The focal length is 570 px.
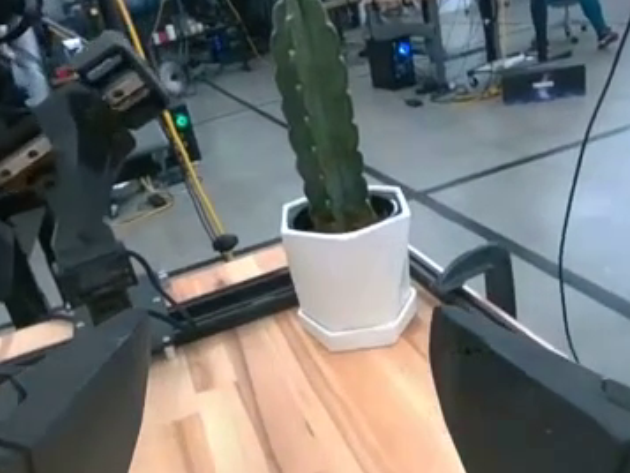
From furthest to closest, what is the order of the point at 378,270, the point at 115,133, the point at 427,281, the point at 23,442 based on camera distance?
the point at 427,281
the point at 378,270
the point at 115,133
the point at 23,442

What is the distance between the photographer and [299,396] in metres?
0.56

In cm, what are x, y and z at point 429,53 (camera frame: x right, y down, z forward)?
(98.3, -159.8, 513.8)

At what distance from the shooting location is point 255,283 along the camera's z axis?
74.8cm

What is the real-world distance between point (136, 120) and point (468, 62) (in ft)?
16.99

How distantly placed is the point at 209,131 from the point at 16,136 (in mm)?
5234

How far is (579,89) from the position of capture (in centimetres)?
415.1

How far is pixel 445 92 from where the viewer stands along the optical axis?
5.00 metres

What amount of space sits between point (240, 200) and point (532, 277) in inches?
75.84

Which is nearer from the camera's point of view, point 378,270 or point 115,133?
point 115,133

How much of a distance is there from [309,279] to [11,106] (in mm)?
359

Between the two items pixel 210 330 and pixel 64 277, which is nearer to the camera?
pixel 64 277

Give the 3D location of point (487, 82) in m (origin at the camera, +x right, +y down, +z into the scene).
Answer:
(1.350, -1.225, 4.717)

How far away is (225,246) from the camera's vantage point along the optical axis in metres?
1.33

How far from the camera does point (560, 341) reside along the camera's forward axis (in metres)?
1.89

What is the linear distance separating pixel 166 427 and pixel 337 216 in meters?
0.27

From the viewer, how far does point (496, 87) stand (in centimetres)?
462.4

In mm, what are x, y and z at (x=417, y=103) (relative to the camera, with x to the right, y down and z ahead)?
(836, -1115, 4911)

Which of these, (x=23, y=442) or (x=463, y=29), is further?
(x=463, y=29)

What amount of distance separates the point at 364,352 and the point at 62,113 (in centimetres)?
42.1

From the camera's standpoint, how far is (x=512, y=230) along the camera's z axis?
2.64 m

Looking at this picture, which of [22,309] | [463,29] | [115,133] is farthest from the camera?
[463,29]

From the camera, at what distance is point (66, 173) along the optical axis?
0.911ft
